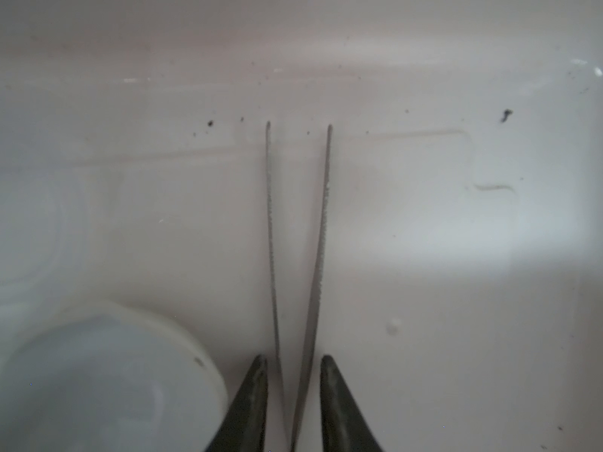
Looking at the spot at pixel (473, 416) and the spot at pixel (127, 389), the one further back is the spot at pixel (473, 416).
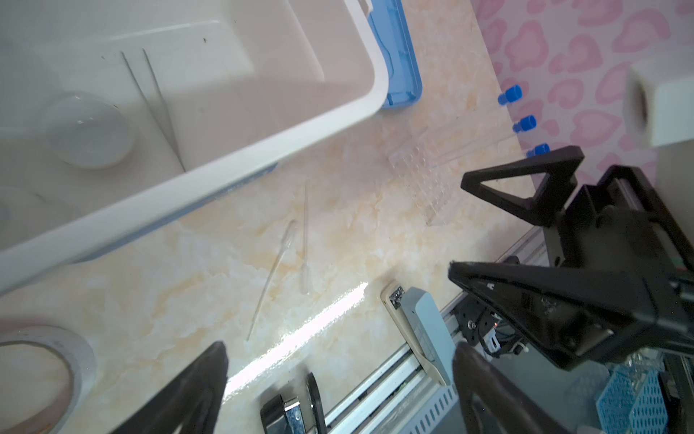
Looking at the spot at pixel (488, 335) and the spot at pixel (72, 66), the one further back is the spot at pixel (488, 335).
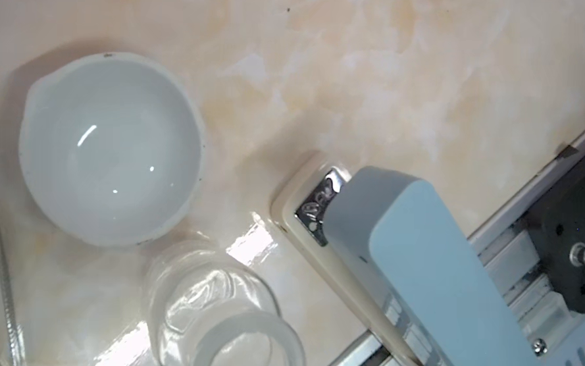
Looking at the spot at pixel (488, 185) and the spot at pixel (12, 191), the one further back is the spot at pixel (488, 185).
